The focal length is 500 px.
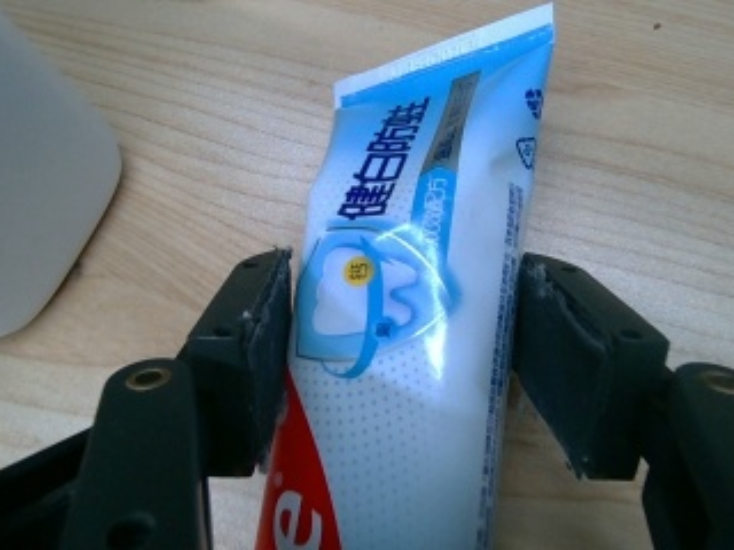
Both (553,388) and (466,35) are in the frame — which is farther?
(466,35)

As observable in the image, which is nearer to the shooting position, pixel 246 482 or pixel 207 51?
pixel 246 482

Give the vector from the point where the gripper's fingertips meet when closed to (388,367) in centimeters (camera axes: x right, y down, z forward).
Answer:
(-0.4, 0.9, -2.7)

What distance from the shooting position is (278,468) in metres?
0.074

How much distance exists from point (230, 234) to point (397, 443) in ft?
0.243

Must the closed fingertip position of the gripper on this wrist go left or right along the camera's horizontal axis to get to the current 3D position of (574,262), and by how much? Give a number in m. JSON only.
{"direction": "right", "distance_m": 0.042}

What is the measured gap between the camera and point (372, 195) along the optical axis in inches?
3.97

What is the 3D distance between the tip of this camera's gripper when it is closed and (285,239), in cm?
3.7

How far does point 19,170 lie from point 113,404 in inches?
2.81

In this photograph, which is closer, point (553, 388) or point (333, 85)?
point (553, 388)

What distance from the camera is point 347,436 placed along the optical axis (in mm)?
83

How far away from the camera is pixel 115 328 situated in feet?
0.417

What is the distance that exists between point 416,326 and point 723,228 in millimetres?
84

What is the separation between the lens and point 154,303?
128 mm

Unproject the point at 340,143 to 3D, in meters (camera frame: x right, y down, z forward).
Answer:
(-0.006, -0.031, 0.117)

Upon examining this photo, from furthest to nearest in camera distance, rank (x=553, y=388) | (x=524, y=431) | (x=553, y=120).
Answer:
(x=553, y=120) → (x=524, y=431) → (x=553, y=388)

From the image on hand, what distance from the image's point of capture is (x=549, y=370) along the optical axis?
8.3 cm

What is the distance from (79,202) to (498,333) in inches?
4.11

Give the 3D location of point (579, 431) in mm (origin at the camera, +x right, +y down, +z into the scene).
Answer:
(32, 24, 75)

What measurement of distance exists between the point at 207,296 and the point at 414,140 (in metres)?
0.064

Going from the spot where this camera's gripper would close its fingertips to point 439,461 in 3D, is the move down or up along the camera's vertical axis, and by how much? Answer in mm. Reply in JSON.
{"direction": "down", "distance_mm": 24}

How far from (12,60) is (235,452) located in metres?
0.088

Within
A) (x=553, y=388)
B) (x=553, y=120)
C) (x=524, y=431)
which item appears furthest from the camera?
(x=553, y=120)

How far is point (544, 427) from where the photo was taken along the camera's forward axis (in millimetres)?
110

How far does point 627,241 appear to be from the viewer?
119 millimetres

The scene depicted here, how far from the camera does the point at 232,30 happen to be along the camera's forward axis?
149 mm

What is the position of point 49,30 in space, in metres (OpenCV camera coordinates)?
(-0.101, -0.078, 0.157)
